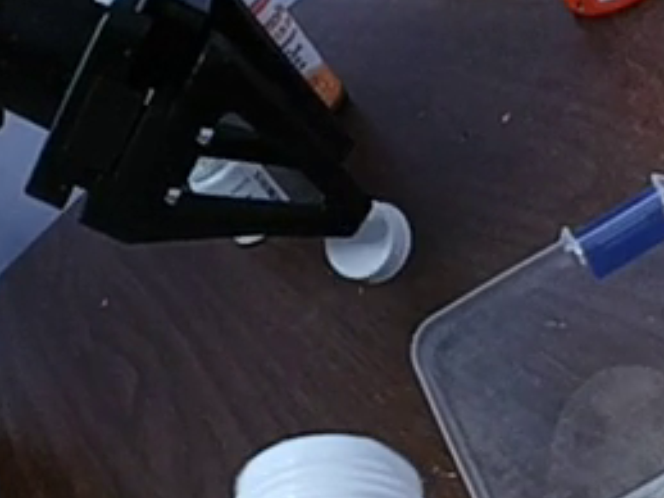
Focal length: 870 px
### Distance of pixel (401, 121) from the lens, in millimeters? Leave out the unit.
419

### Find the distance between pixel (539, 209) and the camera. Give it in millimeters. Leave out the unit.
303

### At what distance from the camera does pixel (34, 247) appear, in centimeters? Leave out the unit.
63.5

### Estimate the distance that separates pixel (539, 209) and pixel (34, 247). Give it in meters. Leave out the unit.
0.447

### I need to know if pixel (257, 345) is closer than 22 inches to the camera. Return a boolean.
True

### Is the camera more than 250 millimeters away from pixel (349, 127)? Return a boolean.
True

